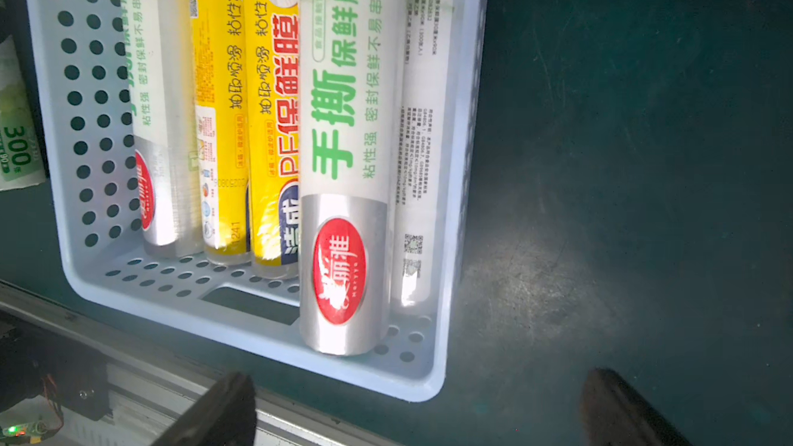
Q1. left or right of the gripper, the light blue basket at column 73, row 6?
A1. Left.

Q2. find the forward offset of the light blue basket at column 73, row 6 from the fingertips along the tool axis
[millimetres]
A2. 192 mm.

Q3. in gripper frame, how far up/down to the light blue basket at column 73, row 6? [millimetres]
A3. 63 mm up.

